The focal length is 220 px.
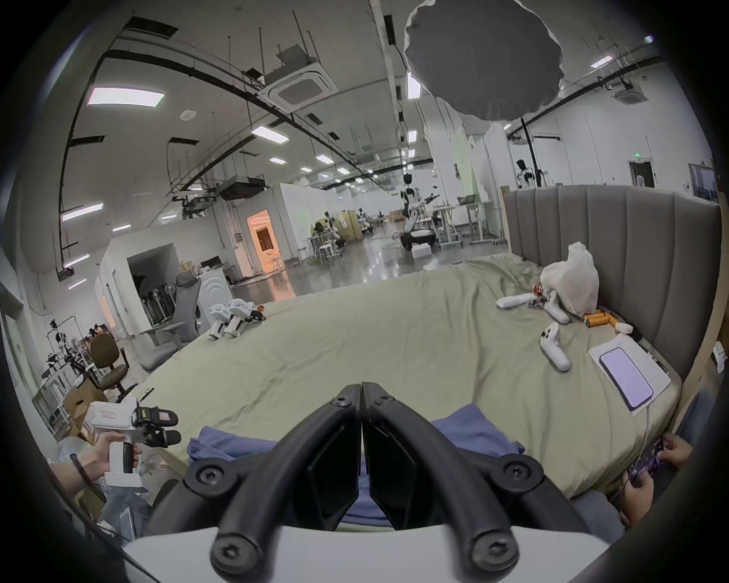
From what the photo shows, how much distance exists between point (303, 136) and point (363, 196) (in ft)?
10.059

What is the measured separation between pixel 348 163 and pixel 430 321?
8.208 m

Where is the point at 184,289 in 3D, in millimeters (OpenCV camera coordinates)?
(-1686, -20, 1557)

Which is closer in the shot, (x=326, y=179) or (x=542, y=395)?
(x=542, y=395)

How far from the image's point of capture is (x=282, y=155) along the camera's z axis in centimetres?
663.8

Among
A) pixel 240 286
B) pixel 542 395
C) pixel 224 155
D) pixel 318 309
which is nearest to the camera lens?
pixel 542 395

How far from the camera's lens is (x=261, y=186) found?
662.4 cm

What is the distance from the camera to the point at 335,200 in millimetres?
7576

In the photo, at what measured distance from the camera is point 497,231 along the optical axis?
10.754 ft

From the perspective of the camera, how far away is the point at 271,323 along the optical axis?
3.387 ft

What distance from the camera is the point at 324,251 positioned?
6.656m

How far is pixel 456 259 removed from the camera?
2.970 metres

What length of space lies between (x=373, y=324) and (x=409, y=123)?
7.715 metres

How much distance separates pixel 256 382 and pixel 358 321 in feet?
1.386

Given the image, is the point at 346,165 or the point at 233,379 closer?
the point at 233,379

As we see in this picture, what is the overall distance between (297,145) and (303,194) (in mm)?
1899

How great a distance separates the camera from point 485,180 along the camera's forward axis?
306.9 cm

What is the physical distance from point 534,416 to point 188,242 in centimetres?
885.8

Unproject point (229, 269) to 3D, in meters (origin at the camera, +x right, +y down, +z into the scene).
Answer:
(-5.025, -0.845, 7.010)

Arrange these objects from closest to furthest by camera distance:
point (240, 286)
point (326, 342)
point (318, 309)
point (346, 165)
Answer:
1. point (326, 342)
2. point (318, 309)
3. point (240, 286)
4. point (346, 165)

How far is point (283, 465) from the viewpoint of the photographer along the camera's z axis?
4.8cm

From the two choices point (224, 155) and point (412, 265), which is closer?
point (412, 265)

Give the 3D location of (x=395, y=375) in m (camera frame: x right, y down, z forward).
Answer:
(0.072, 0.197, 0.485)
